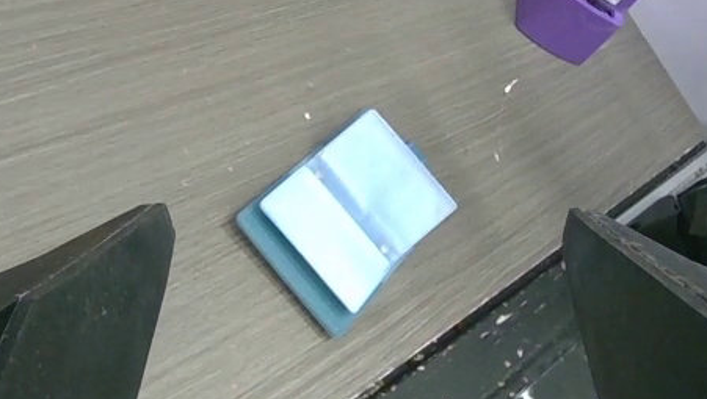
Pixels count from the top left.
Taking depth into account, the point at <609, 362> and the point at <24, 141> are 14.8 inches apart.
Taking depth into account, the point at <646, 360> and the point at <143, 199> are 14.5 inches apart.
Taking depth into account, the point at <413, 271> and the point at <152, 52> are 9.7 inches apart.
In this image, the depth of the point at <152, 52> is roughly 18.4 inches.
